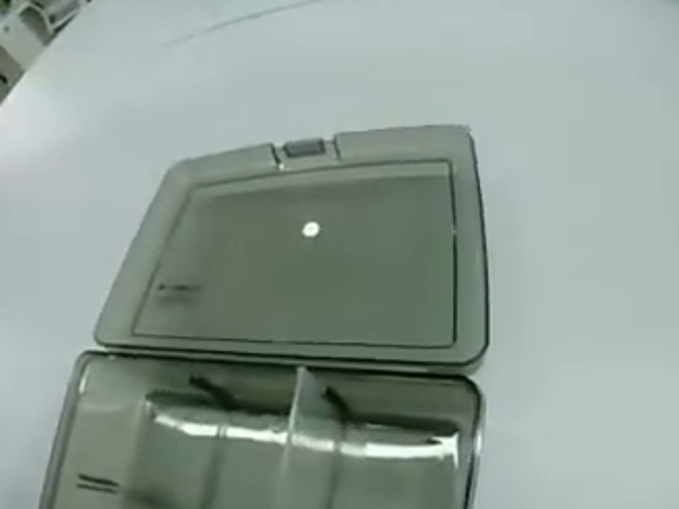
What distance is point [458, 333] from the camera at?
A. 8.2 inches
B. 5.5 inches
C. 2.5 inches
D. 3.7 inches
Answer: B. 5.5 inches
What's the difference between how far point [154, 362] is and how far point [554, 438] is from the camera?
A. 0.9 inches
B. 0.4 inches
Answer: A. 0.9 inches
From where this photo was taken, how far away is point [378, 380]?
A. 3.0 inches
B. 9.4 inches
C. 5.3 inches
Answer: C. 5.3 inches
